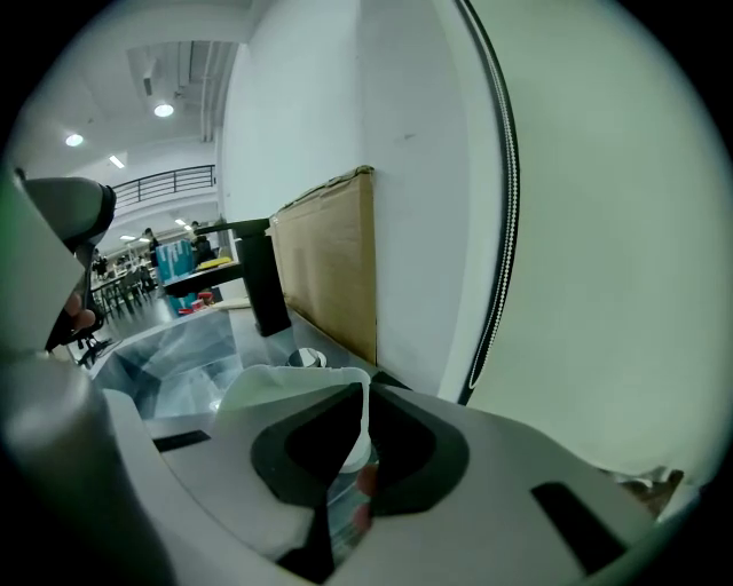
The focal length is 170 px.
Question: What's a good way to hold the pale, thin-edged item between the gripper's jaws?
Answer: Grip its rim gently, without squeezing hard.

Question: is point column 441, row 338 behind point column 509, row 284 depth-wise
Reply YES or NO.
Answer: NO.

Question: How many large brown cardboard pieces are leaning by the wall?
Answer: Just one.

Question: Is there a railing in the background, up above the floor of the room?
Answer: Yes, a dark railing runs along an upper level.

